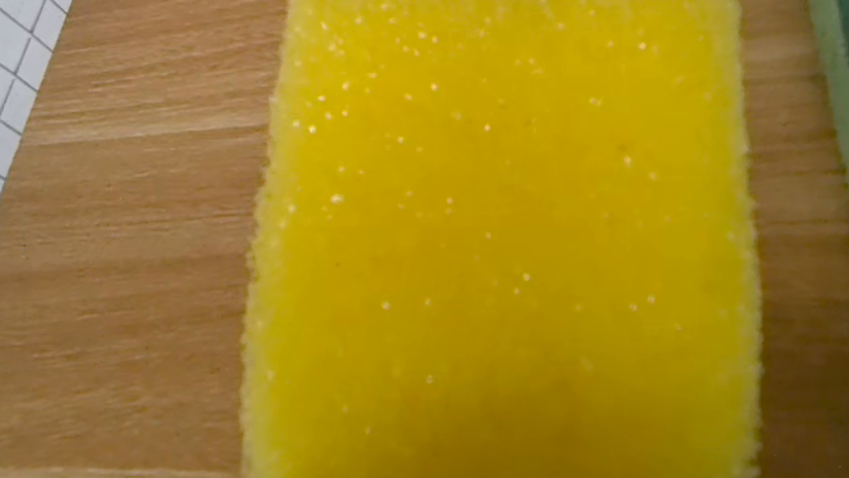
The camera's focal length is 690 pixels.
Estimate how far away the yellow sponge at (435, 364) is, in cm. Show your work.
Actual size ≈ 6.5 cm
Edges: (246, 363), (757, 366)
Apparent size = √((757 - 246)² + (366 - 363)²) = 511 px
Depth = focal length × actual size / apparent size = 690 × 6.5 / 511 = 8.8 cm
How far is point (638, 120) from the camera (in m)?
0.10
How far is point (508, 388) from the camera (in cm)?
8.5
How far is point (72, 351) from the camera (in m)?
0.16
